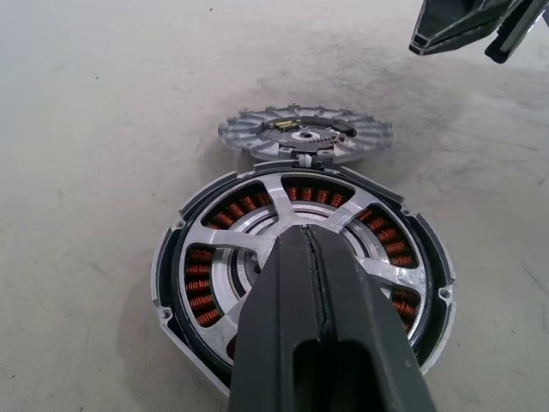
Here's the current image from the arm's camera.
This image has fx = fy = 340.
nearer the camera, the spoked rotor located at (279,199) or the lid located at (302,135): the spoked rotor
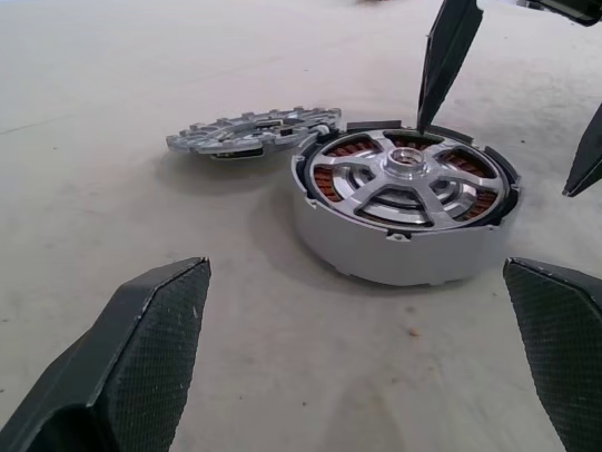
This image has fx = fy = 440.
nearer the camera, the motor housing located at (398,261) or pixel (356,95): the motor housing located at (398,261)
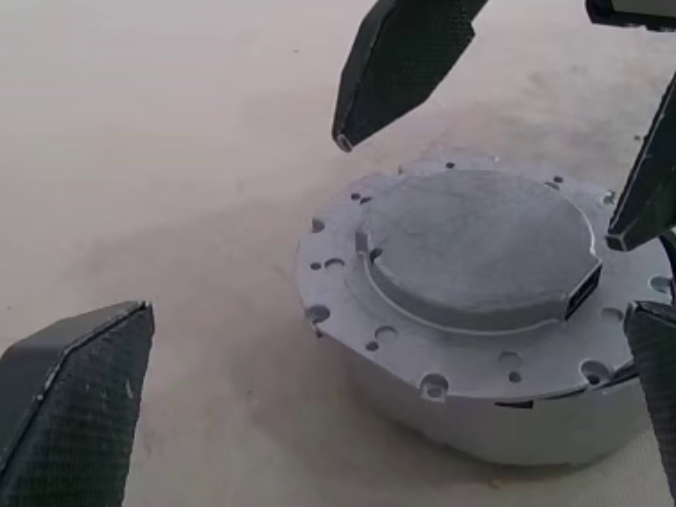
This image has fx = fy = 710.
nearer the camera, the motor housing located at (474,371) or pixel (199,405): the motor housing located at (474,371)
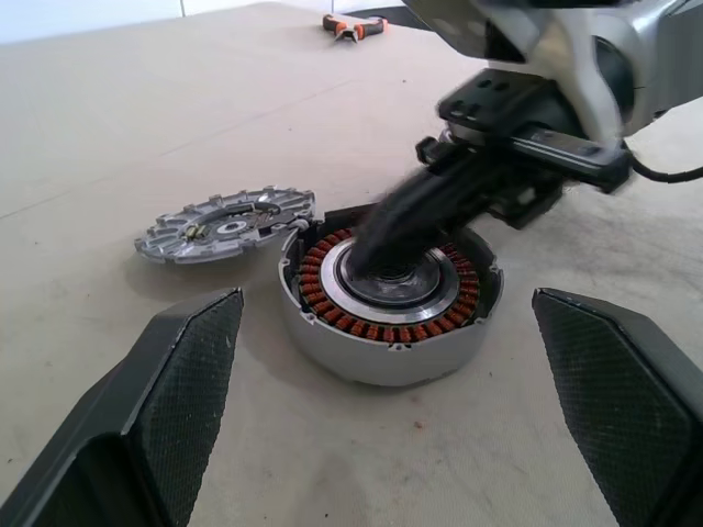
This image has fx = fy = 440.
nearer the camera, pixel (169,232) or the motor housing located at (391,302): the motor housing located at (391,302)
